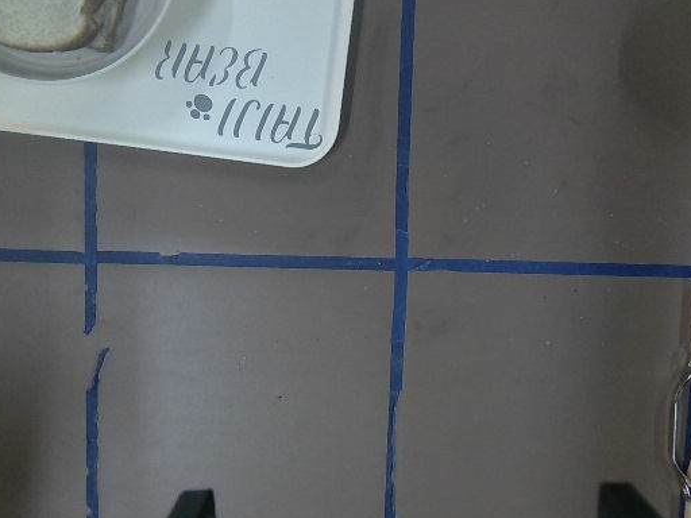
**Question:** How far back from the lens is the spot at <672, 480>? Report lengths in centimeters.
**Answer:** 49.2

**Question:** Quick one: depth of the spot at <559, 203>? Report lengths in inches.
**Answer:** 19.0

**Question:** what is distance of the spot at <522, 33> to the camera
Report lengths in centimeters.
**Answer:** 47.6

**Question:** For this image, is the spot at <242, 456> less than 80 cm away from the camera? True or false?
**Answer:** true

